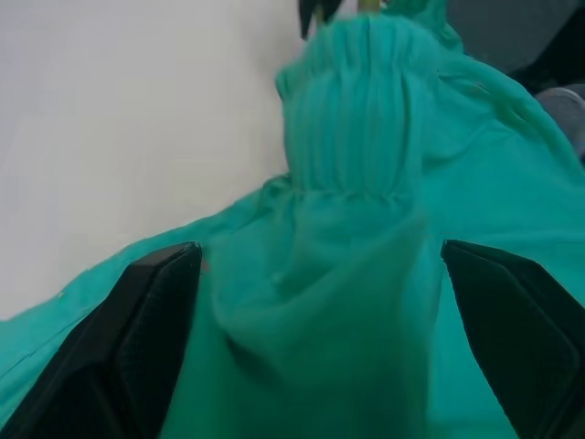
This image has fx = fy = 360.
Given the spot at pixel (189, 310) and the spot at pixel (187, 216), the farther one from the lens is the spot at pixel (187, 216).
The range from the camera to the spot at pixel (125, 326) is 6.3 centimetres.
From where the picture was taken, the spot at pixel (214, 175) is about 24.2 centimetres away.
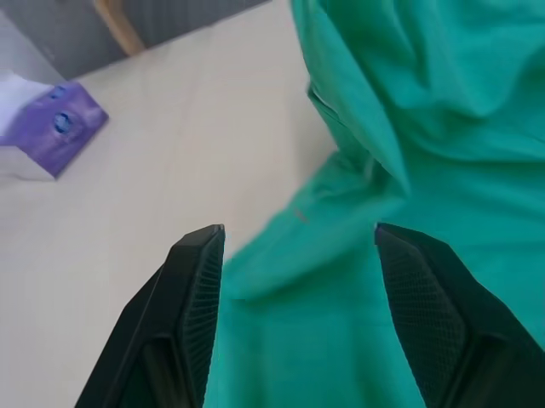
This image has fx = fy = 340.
Given the spot at pixel (532, 223) and the spot at pixel (425, 386), the farther one from the lens is the spot at pixel (532, 223).
The range from the camera to the spot at pixel (126, 49) is 55.9 centimetres.
From where the picture was taken, the spot at pixel (273, 245) is about 19.3 centimetres away.
